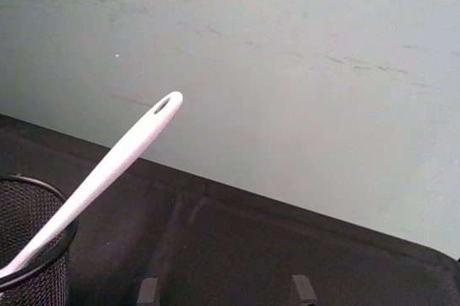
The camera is 10 in above the work surface.
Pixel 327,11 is 6 in above the work surface.
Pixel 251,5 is 6 in above the work surface.
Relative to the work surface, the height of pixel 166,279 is 0 in.
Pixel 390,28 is 6 in above the work surface.
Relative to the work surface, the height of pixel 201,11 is 4 in.
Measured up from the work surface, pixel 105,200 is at 0 in.
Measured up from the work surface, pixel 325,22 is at 6 in.
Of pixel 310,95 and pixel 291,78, pixel 291,78 is higher.
